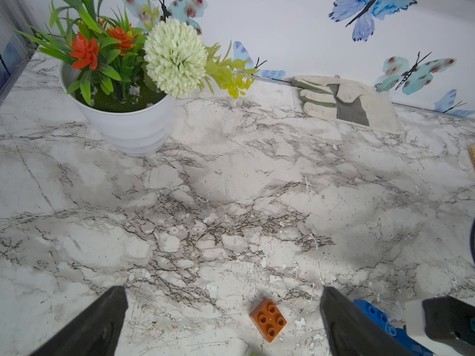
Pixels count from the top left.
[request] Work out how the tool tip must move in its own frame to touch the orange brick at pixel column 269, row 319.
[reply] 6.0 cm to the right, 16.3 cm down and 8.4 cm forward, relative to the hand.
